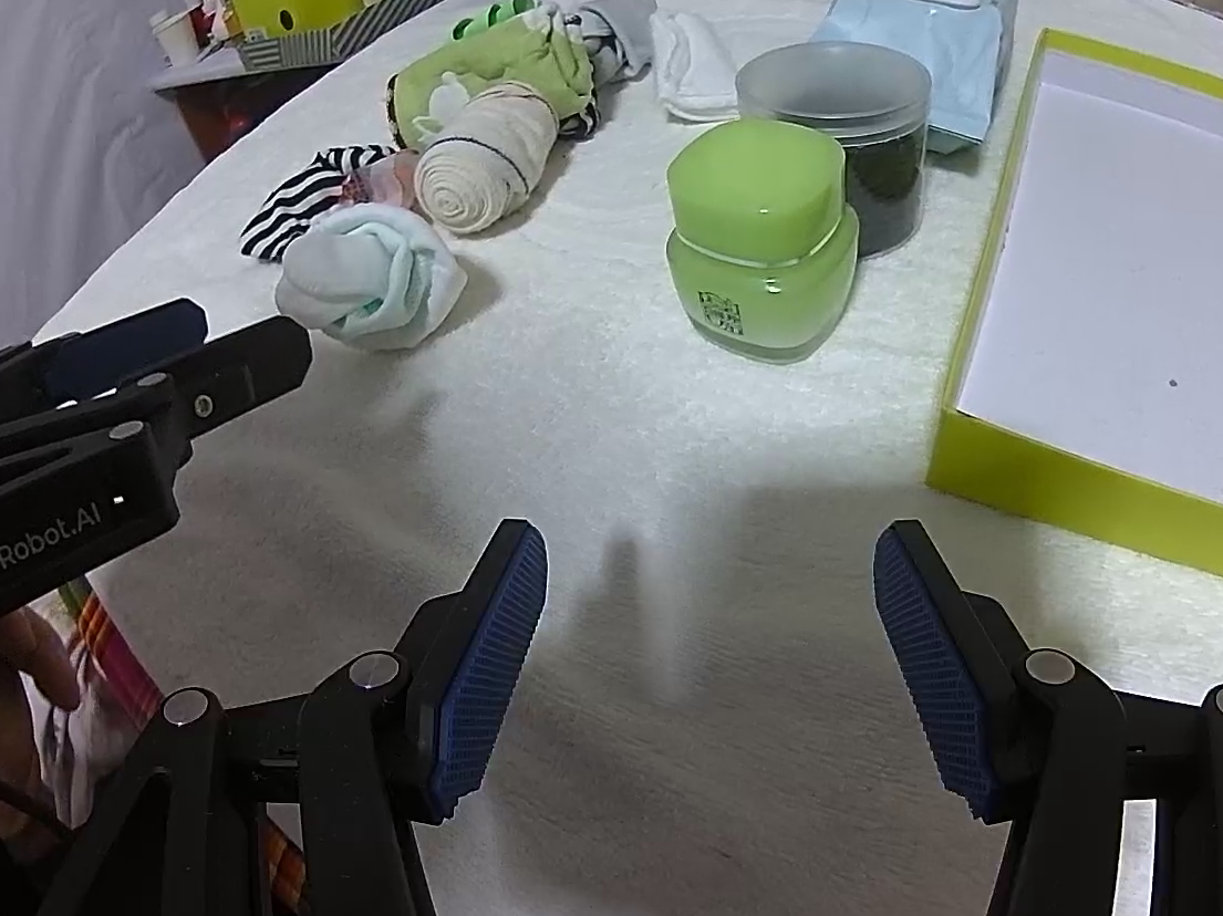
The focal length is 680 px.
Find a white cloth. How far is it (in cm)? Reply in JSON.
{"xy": [366, 277], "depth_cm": 20.8}
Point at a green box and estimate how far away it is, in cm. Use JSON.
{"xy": [1141, 267], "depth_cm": 22.1}
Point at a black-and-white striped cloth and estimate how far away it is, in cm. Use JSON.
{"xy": [311, 191], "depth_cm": 28.5}
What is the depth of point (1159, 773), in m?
0.057
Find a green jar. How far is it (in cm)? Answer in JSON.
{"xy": [760, 252], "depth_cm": 18.1}
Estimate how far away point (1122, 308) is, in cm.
20.8
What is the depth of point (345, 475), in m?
0.200
